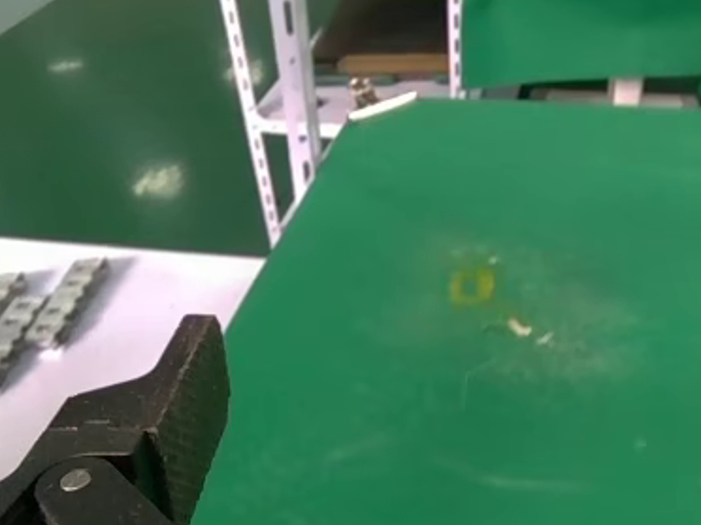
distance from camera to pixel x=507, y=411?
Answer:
Approx. 508 mm.
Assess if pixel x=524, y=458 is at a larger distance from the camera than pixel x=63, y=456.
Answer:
Yes.
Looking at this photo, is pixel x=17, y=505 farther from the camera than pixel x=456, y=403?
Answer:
No.
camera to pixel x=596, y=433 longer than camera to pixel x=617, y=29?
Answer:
No.
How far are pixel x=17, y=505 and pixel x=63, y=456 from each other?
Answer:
Approx. 10 mm.
